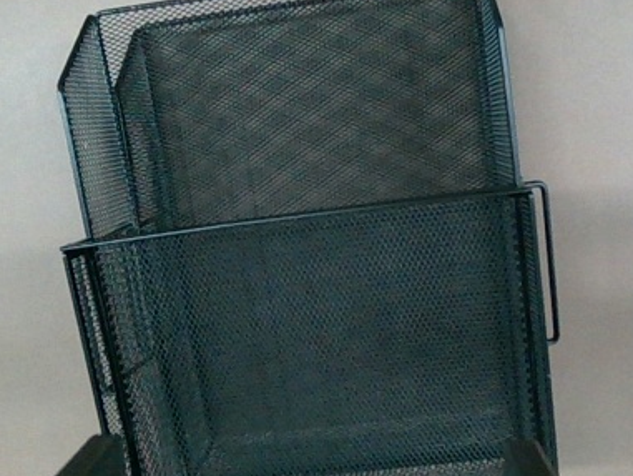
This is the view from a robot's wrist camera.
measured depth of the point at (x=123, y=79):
43.3 cm
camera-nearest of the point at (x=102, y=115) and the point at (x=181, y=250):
The point at (x=102, y=115)
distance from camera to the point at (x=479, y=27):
44.1 cm
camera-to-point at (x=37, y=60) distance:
48.8 cm
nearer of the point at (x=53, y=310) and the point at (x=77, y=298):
The point at (x=77, y=298)
